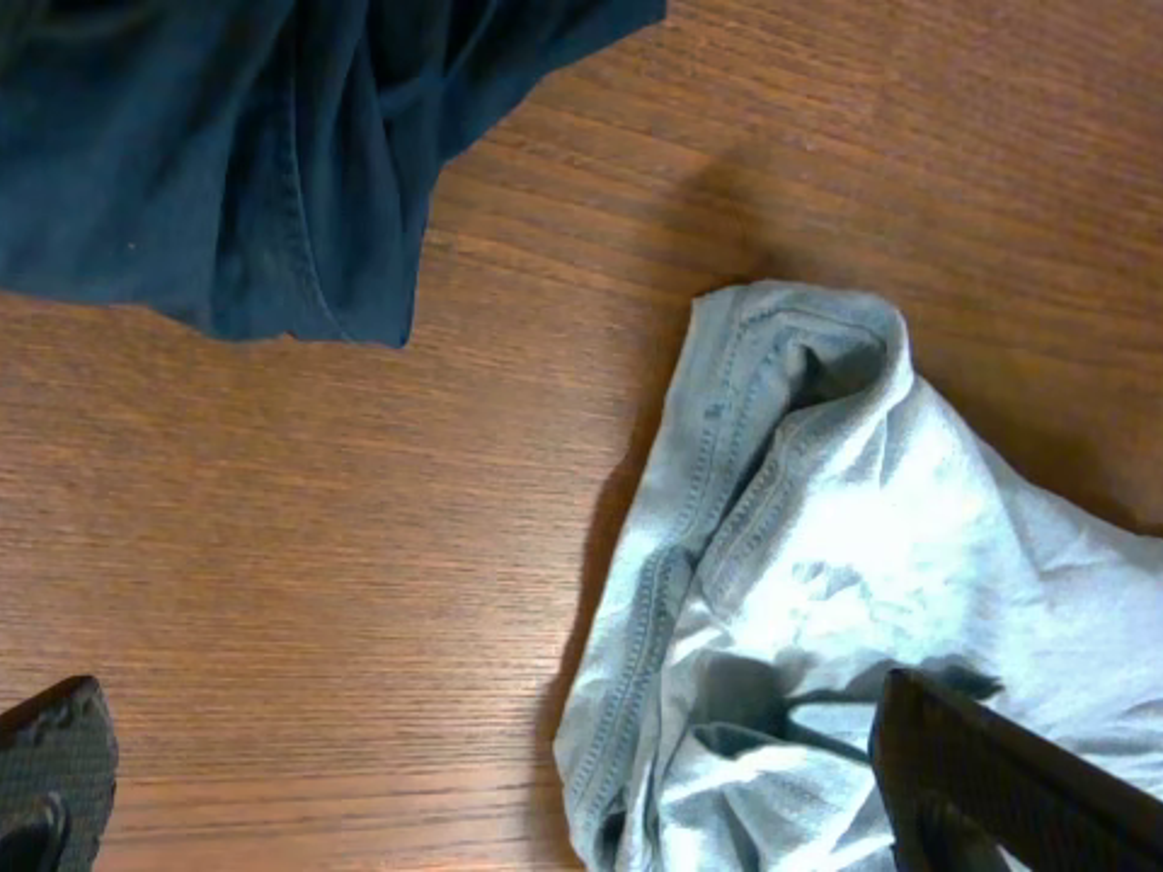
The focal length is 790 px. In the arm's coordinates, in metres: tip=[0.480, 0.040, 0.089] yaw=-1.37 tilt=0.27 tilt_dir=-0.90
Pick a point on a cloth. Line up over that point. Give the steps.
Cloth: at (844, 548)
Going straight down, the gripper lands at: (395, 447)
Gap right in the image ≈ 0.102 m
Gap up in the image ≈ -0.023 m
Image right, in the arm's axes = (cos(yaw), sin(yaw)) = (cos(-1.37), sin(-1.37)) = (0.199, -0.980)
Image up, in the arm's axes = (-sin(yaw), cos(yaw)) = (0.980, 0.199)
Move = gap right × image right + gap up × image up = 0.102 × (0.199, -0.980) + (-0.023) × (0.980, 0.199) = (-0.002, -0.105) m
Target = tip + move = (0.480, 0.040) + (-0.002, -0.105) = (0.478, -0.065) m
Distance to move = √((-0.002)² + (-0.105)²) = 0.105 m
Lined up already (within 0.02 m)? 0.105 ≥ 0.02, so no
